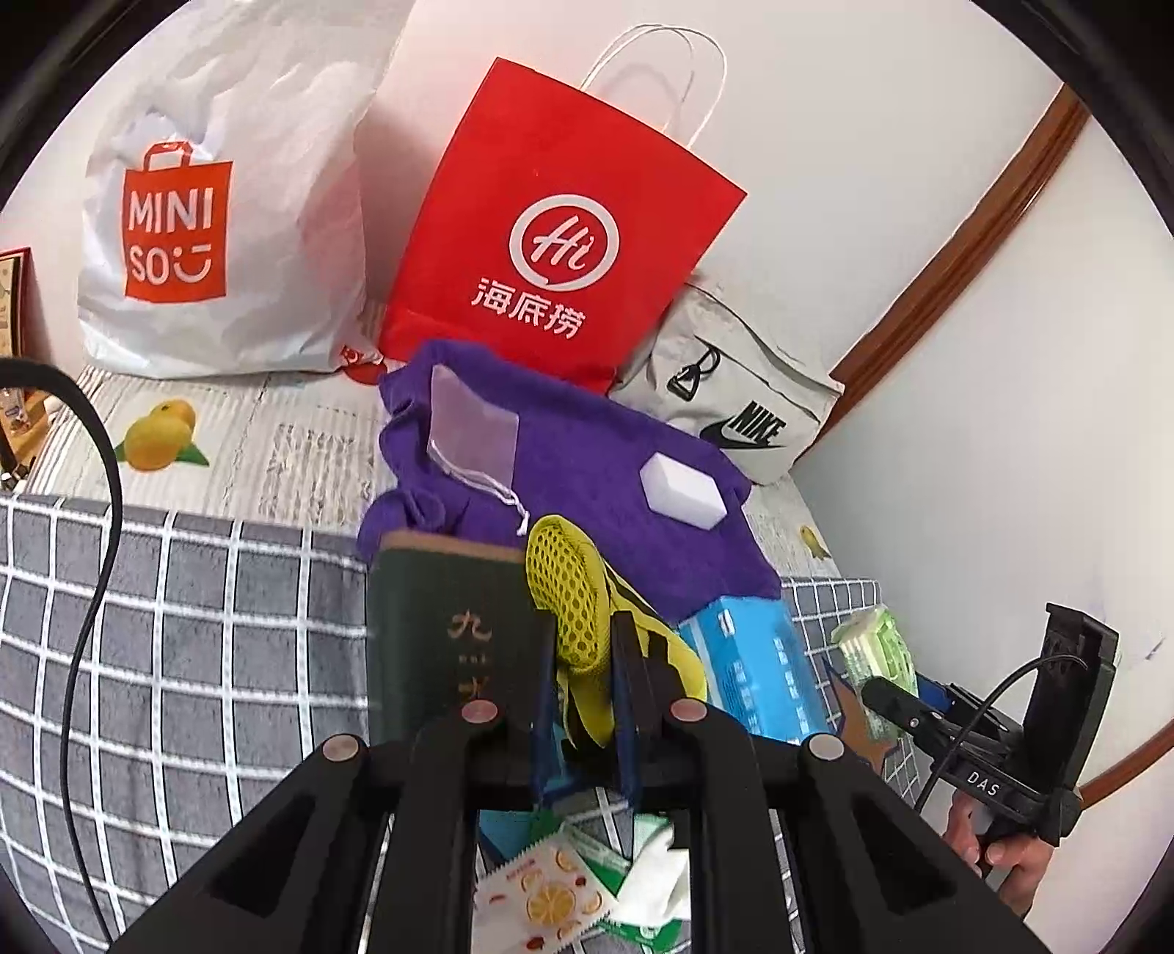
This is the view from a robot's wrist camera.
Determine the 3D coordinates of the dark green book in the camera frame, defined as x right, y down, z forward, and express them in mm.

(-56, 48, 194)

